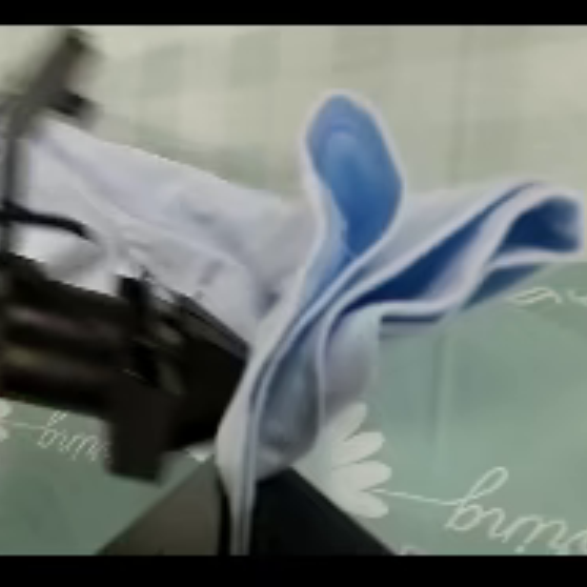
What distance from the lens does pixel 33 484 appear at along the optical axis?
536 mm

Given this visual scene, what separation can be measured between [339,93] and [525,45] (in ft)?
0.355

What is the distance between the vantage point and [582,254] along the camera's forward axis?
382 millimetres

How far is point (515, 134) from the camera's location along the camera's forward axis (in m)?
0.405

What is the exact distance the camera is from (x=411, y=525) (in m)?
0.403

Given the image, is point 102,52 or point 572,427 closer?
point 572,427

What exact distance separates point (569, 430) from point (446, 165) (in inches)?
6.21

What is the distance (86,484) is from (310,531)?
0.414m

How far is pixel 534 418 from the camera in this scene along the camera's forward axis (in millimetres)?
382

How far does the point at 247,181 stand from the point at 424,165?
0.118 meters

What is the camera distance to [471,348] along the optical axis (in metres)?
0.401

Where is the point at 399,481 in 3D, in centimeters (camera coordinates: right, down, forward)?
(6.0, 10.6, 40.9)

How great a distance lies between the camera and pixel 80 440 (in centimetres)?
52.0

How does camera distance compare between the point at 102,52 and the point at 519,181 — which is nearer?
the point at 519,181

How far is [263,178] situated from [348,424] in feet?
0.553

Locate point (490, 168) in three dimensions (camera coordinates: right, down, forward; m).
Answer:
(0.107, -0.068, 0.409)

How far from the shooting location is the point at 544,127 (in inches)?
15.70

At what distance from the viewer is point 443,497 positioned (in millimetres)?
397

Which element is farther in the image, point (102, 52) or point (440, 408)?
point (102, 52)

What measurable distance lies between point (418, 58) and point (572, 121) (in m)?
0.097

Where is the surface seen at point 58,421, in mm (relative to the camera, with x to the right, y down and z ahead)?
(-179, 97, 534)
